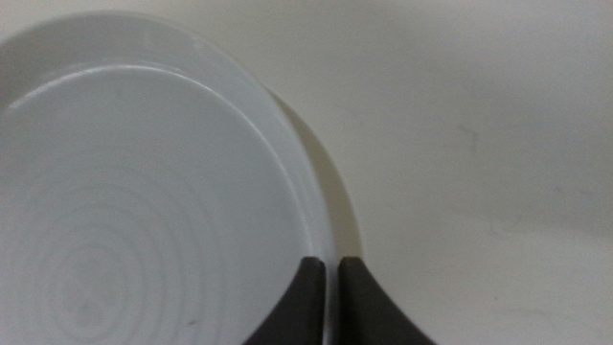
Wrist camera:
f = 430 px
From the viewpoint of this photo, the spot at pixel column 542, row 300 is 15 cm away.
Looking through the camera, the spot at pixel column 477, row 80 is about 17 cm away.
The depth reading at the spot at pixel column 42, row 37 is 19 cm.
